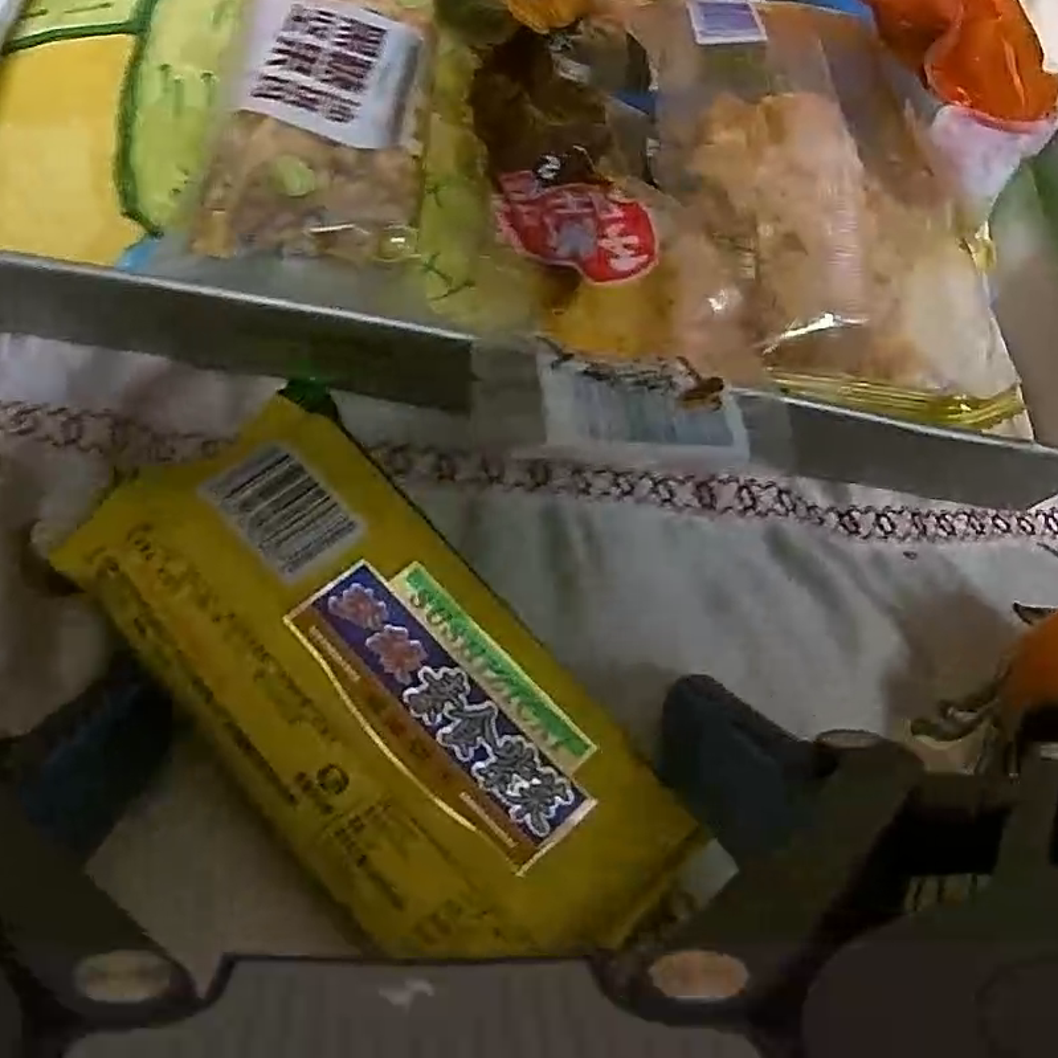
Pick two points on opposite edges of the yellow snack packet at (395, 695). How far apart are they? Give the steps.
True span: about 4.7 cm
Edge pixels: (265, 816), (499, 599)
Span in pixels = sqrt((499 - 265)^2 + (816 - 599)^2) = 319 px
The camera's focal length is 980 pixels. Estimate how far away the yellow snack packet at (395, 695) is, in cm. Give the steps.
Depth = focal length * true span / span in pixels = 980 * 4.7 / 319 = 14.4 cm
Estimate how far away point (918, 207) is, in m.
0.176
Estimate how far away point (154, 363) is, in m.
0.168
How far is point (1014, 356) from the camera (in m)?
0.199
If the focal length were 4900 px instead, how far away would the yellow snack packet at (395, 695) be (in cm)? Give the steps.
Depth = focal length * true span / span in pixels = 4900 * 4.7 / 319 = 72.2 cm
